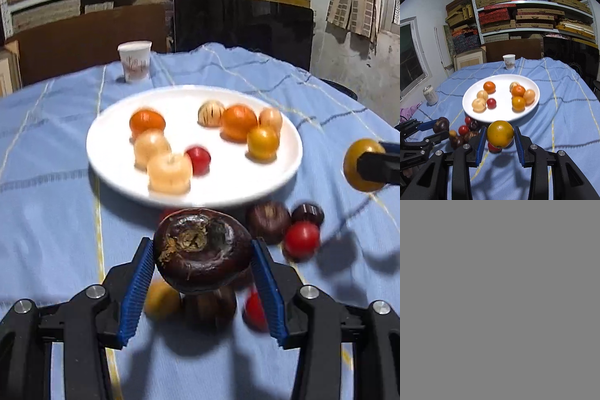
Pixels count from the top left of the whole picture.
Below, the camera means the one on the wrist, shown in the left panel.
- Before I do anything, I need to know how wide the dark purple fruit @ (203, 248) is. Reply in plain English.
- Somewhere near 0.044 m.
